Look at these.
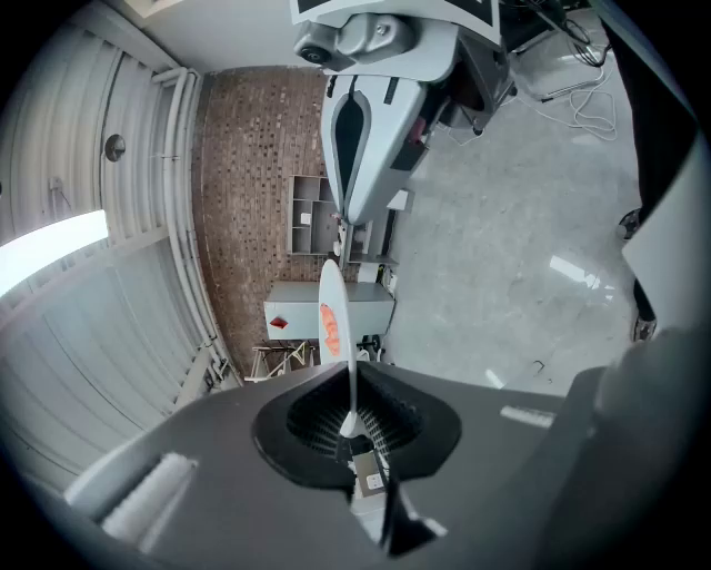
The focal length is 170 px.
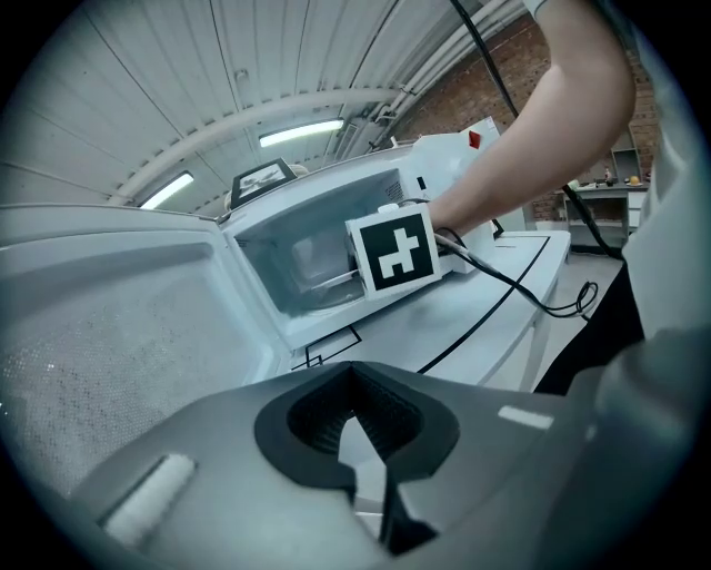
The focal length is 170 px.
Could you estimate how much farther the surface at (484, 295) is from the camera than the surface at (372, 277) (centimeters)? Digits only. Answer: 9
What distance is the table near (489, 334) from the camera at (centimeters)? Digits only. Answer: 16
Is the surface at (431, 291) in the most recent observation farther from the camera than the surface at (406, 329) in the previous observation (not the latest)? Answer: Nope
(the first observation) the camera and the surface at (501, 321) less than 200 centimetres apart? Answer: Yep
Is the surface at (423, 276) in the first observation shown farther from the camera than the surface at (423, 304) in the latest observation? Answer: Yep
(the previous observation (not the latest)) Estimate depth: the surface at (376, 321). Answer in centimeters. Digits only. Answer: 208
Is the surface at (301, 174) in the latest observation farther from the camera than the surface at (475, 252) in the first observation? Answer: Nope
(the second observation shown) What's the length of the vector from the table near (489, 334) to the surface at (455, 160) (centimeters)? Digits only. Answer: 26
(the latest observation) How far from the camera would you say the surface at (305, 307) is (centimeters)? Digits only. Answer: 34
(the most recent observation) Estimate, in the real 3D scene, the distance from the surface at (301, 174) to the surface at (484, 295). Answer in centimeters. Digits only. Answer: 43
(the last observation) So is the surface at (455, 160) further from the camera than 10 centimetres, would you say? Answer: Yep
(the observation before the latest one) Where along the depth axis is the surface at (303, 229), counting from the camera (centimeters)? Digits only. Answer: 193
